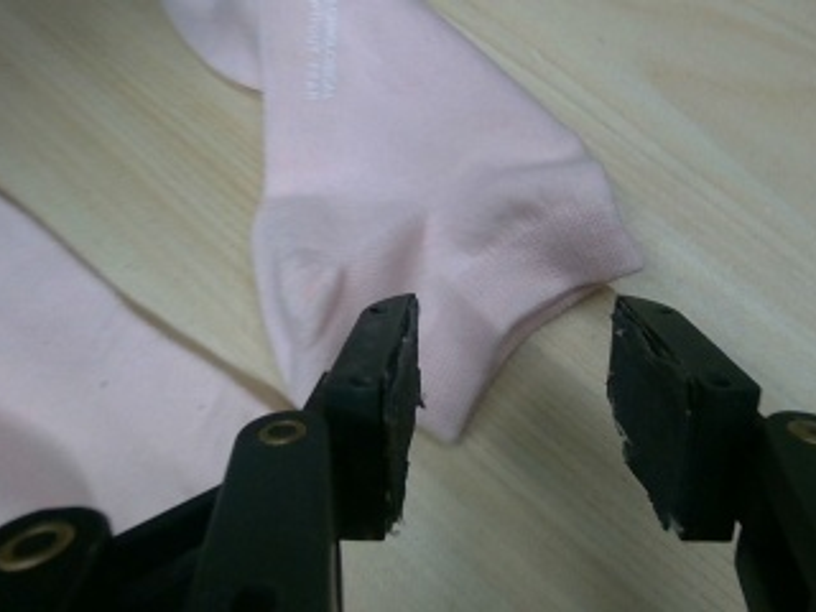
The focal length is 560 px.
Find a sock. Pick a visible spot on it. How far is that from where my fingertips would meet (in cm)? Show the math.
Where the fingertips would meet: pixel (512, 338), depth ≈ 11.2 cm
Sock: pixel (437, 197), depth ≈ 12.1 cm
Ahead = object depth - fingertip depth = 12.1 - 11.2 = 0.9 cm
Right of the fingertips ≈ -1.6 cm
Down from the fingertips ≈ -3.0 cm
Straight-line distance = √(ahead² + right² + down²) = √(0.9² + (-1.6)² + (-3.0)²) = 3.5 cm
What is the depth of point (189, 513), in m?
0.06
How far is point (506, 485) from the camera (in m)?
0.13
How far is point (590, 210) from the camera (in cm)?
12.4
